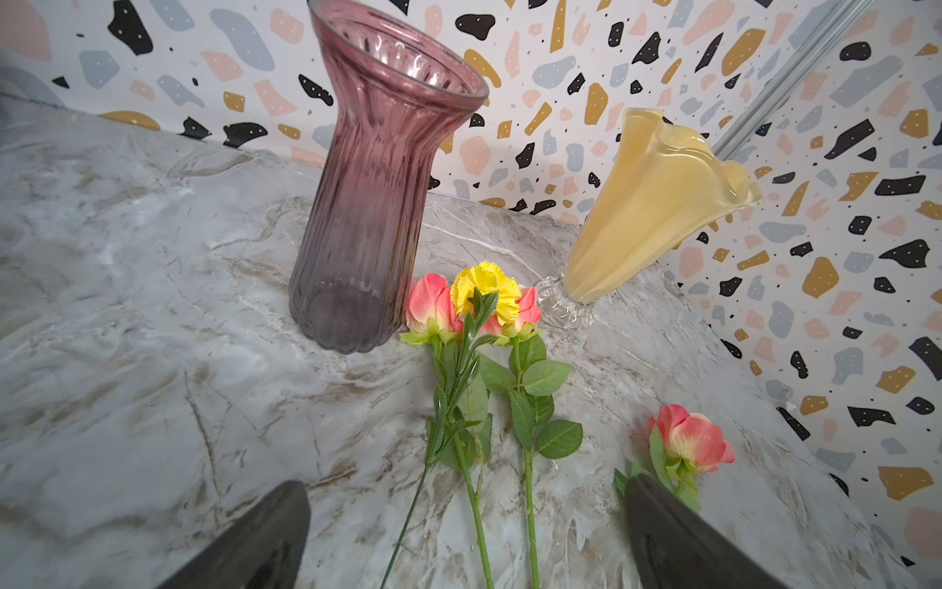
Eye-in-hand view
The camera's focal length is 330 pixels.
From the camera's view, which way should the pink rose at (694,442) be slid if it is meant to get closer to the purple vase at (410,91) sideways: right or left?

Left.

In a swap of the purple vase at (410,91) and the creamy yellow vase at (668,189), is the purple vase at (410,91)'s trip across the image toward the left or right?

Right.

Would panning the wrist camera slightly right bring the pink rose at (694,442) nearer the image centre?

Yes.

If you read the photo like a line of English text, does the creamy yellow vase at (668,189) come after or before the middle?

After.

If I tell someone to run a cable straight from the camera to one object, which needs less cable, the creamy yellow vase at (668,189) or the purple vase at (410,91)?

The purple vase.

